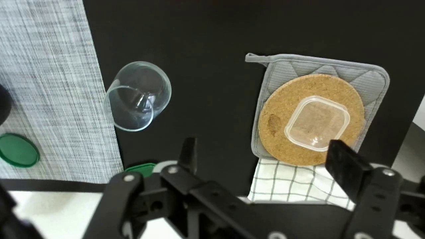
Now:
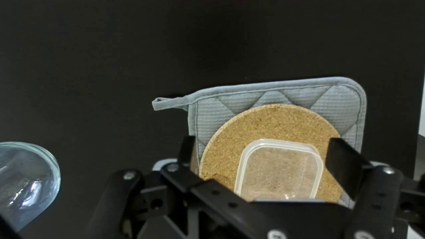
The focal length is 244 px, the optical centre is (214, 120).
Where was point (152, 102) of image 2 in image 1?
[246, 55]
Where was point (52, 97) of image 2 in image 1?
[178, 36]
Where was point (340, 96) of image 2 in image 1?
[372, 78]
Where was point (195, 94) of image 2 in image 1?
[276, 56]
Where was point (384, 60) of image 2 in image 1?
[410, 60]
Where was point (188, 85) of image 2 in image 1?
[273, 49]
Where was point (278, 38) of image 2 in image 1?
[344, 29]
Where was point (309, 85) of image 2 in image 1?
[354, 67]
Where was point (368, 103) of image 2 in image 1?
[389, 88]
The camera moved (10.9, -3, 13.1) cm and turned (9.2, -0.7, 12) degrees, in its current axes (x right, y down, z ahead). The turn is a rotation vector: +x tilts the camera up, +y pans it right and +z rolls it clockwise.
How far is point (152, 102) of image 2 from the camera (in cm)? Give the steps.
Match in image 1: (246, 55)
Lens distortion: small
Corrected for the turn = (246, 55) rotated by (-9.2, 0.7, -12) degrees = (238, 90)
Disparity in x = 238 - 152 = 86 px
Pixels from centre = 238 - 214 = 24 px
Depth = (focal length * move right - pixels from centre * move ahead) / disparity = (244 * 10.9 - 24 * 13.1) / 86 = (2659.6 - 314.4) / 86 = 2345.2 / 86 = 27.3 cm
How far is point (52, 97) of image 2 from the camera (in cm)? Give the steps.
Match in image 1: (178, 36)
Lens distortion: small
Corrected for the turn = (178, 36) rotated by (-9.2, 0.7, -12) degrees = (170, 86)
Disparity in x = 170 - 52 = 118 px
Pixels from centre = 170 - 214 = -44 px
Depth = (focal length * move right - pixels from centre * move ahead) / disparity = (244 * 10.9 - (-44) * 13.1) / 118 = (2659.6 - (-576.4)) / 118 = 3236 / 118 = 27.4 cm
